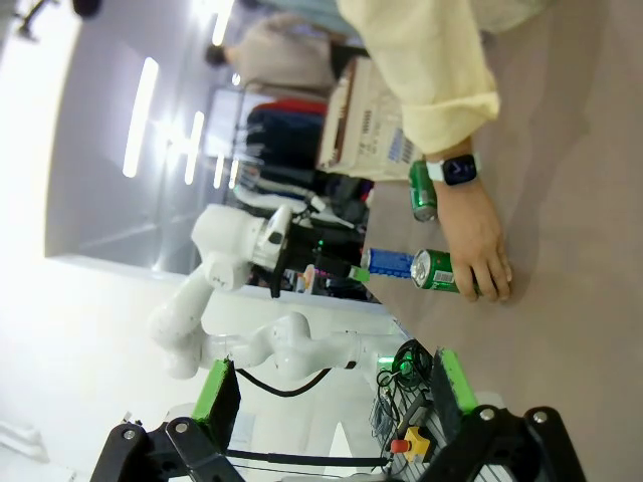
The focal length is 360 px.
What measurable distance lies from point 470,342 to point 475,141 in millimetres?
343

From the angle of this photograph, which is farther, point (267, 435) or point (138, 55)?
point (138, 55)

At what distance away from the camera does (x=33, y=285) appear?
1.633 metres

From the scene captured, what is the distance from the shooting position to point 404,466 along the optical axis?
2.588ft

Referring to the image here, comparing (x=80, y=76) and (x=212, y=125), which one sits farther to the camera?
(x=212, y=125)

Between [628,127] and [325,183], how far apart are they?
6.119 ft

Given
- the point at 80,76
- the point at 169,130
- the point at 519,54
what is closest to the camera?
the point at 519,54

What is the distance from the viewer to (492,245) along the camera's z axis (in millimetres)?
413

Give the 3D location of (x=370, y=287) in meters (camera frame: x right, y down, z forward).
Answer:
(0.131, 0.115, 1.076)

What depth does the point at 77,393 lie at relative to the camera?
170.2 cm

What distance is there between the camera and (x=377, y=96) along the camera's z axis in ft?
2.528

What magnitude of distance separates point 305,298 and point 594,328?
66.85 inches

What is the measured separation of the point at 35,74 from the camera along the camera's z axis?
56.72 inches

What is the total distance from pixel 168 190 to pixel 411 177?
327.3cm

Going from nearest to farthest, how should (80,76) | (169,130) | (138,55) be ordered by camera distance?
(80,76), (138,55), (169,130)

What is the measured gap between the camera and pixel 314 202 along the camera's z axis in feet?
6.747

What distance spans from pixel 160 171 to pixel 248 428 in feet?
8.902

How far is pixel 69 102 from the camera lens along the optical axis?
1889 millimetres

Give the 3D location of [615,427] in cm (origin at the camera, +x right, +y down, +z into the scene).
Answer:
(26.6, 16.4, 23.0)

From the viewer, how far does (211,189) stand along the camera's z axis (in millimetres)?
3475

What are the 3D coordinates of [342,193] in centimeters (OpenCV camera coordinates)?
(8.5, -30.1, 195.1)

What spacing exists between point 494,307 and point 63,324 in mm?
2141

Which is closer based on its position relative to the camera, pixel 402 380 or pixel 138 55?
pixel 402 380
